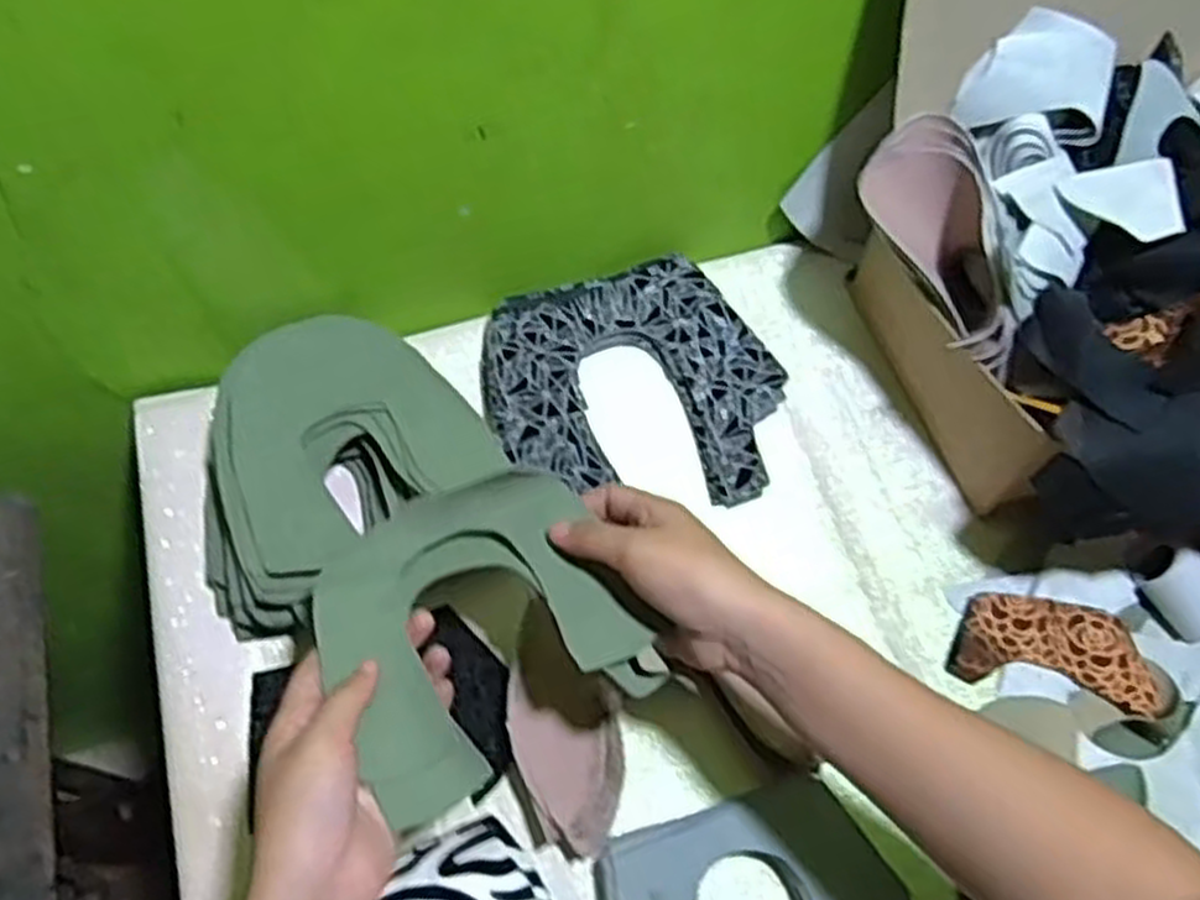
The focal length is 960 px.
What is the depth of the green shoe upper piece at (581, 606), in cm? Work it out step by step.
Endpoints: (373, 796), (654, 628)
True size ≈ 15.9 cm
Size in the image = √((654 - 373)² + (796 - 628)²) = 327 px
Depth = focal length × true size / size in the image = 960 × 15.9 / 327 = 46.7 cm
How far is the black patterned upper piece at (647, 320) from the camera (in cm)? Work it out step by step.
Endpoints: (481, 381), (787, 381)
True size ≈ 20.8 cm
Size in the image = 787 - 481 = 306 px
Depth = focal length × true size / size in the image = 960 × 20.8 / 306 = 65.3 cm
